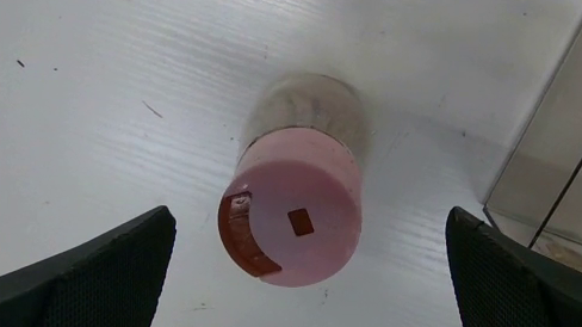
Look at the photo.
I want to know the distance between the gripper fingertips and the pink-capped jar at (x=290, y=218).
0.5 cm
